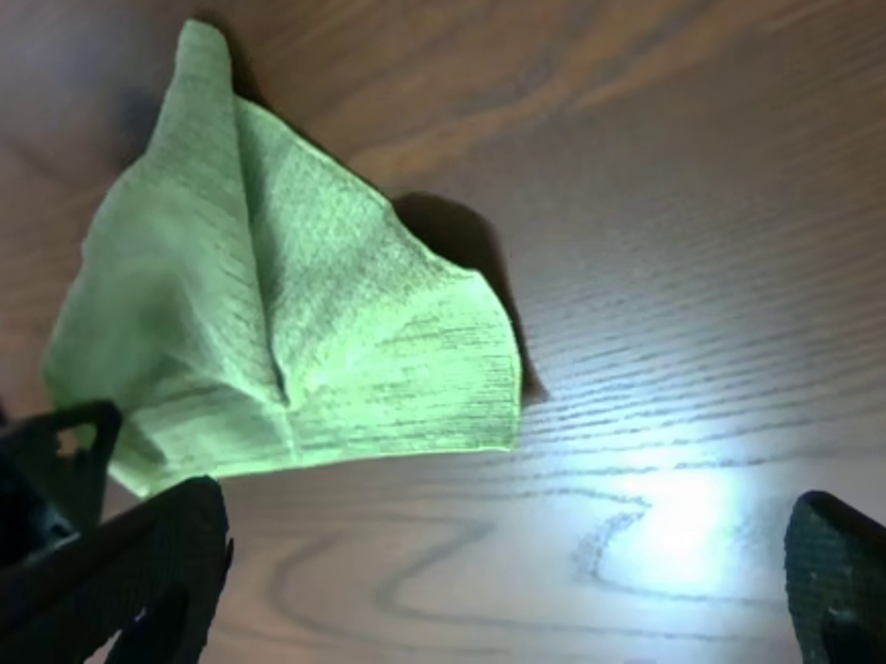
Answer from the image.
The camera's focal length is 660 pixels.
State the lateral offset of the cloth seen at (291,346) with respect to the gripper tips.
114 millimetres left
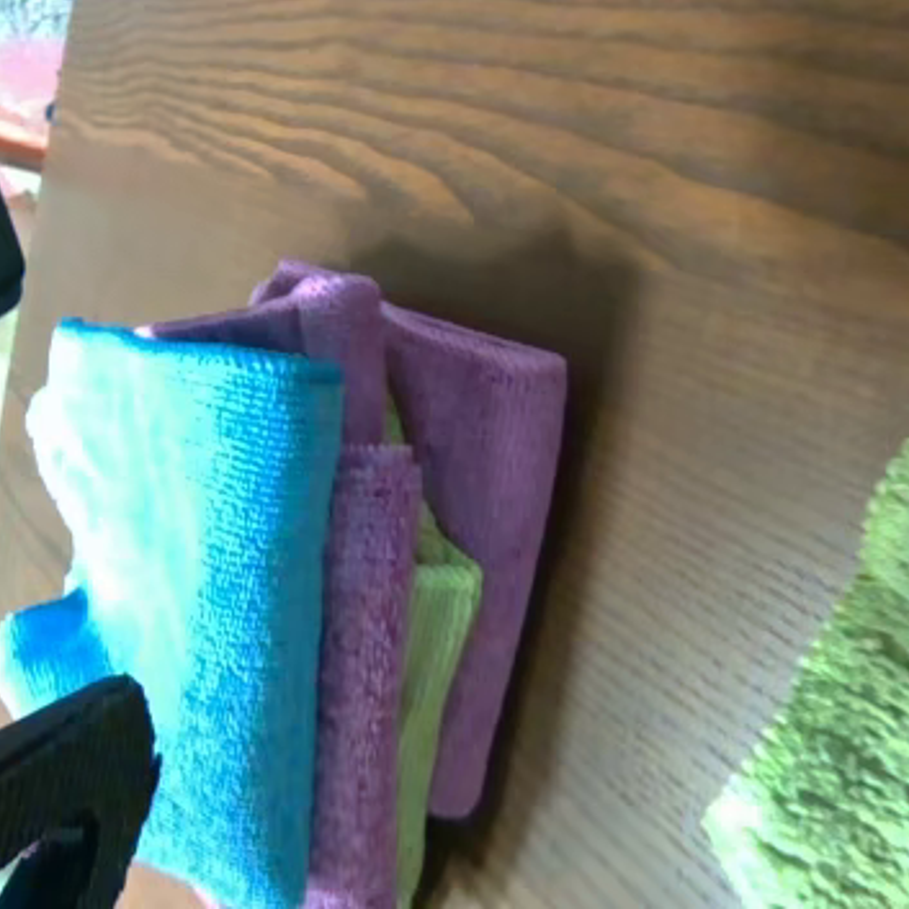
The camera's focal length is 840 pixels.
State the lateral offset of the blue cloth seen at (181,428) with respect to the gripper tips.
78 millimetres left
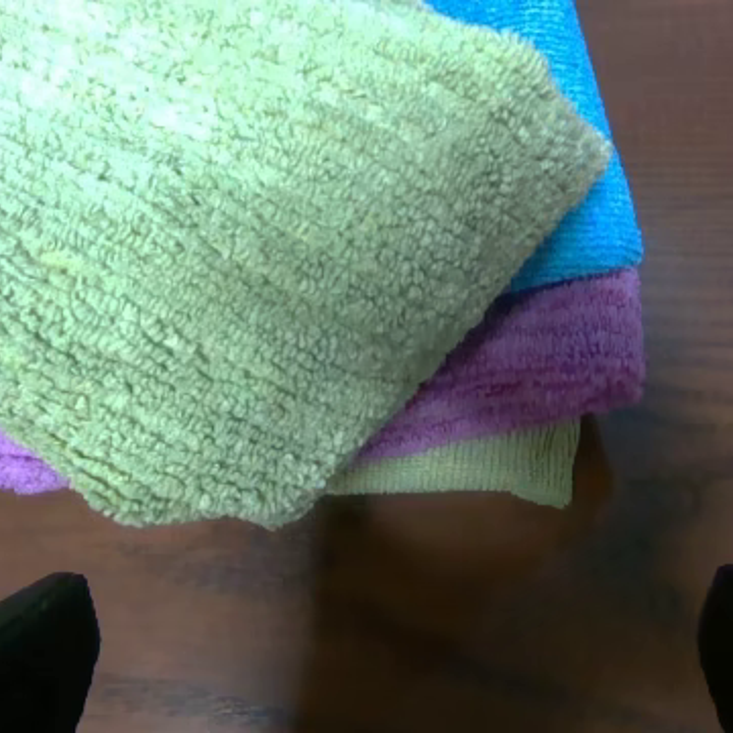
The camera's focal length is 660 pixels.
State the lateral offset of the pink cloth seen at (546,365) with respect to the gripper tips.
37 millimetres right
